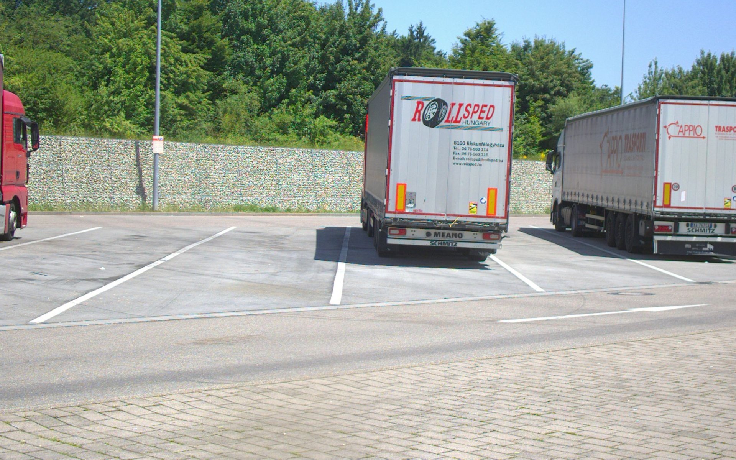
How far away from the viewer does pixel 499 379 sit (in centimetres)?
1016

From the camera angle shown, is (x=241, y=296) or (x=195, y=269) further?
(x=195, y=269)

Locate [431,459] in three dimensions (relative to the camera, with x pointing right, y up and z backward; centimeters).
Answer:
(36, -128, -721)

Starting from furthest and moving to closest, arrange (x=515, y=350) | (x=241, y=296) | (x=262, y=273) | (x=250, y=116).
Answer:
1. (x=250, y=116)
2. (x=262, y=273)
3. (x=241, y=296)
4. (x=515, y=350)

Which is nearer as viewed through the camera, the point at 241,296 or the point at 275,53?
the point at 241,296

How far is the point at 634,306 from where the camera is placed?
1932 cm

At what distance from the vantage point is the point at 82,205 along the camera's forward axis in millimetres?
46157

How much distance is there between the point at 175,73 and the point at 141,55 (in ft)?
5.92

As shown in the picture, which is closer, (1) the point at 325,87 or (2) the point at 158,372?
(2) the point at 158,372

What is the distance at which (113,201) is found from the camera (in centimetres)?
4695

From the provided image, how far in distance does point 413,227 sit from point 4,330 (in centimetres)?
1478

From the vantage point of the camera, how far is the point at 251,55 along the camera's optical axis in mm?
56143

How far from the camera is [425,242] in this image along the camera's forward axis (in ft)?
87.9

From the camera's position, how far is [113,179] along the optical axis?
1858 inches

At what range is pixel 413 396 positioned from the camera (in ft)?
30.4

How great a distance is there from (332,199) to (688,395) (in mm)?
45119

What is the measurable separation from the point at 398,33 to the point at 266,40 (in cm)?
843

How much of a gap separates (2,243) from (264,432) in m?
21.7

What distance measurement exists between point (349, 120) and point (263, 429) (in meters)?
53.1

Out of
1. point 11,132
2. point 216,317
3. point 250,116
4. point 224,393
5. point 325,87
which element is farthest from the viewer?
point 325,87

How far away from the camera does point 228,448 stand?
7.36 metres

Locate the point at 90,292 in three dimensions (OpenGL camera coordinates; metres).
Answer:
(-3.99, -0.97, -19.08)

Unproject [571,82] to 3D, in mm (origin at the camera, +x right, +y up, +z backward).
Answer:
(11135, 7661, -70944)
